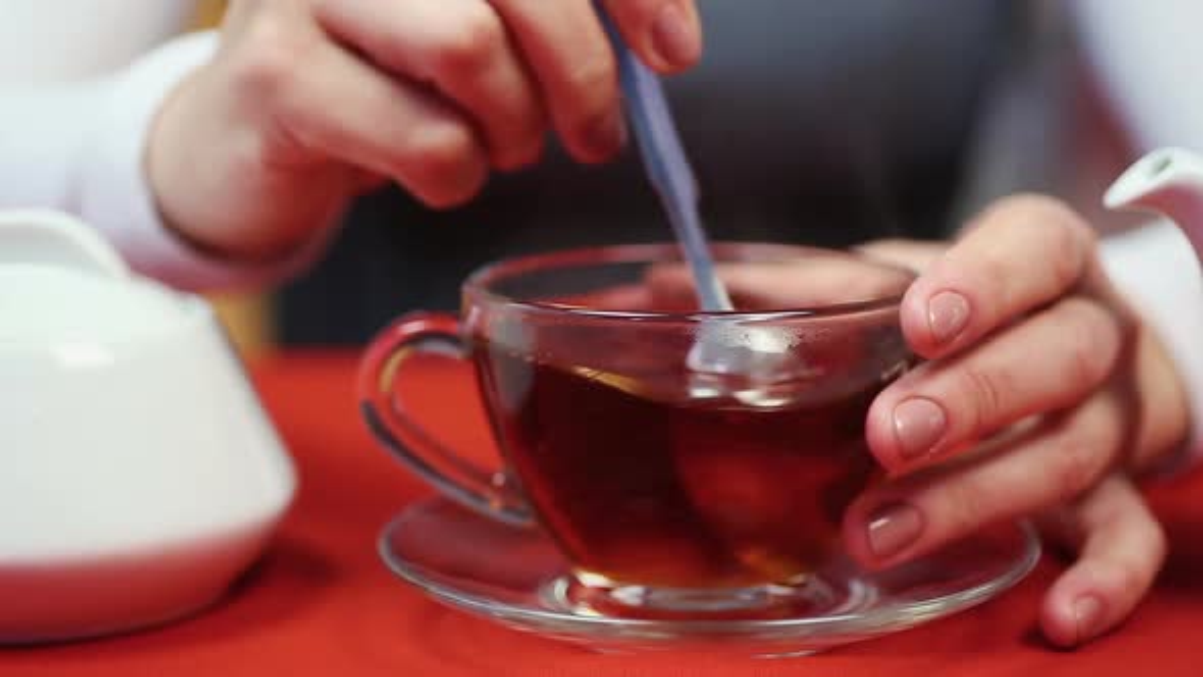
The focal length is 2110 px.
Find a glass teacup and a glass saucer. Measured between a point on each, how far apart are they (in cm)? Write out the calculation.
Glass teacup: pixel (661, 421), depth ≈ 42.1 cm
Glass saucer: pixel (549, 608), depth ≈ 42.9 cm
Offset across the image ≈ 4.4 cm
Depth offset = 42.9 - 42.1 = 0.8 cm
Total distance = sqrt(offset across the image^2 + depth offset^2) = sqrt(4.4^2 + 0.8^2) = 4.5 cm
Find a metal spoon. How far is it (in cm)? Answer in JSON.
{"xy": [686, 223], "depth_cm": 47.8}
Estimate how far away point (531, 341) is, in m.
0.43
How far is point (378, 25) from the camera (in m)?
0.48
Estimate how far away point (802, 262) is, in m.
0.48
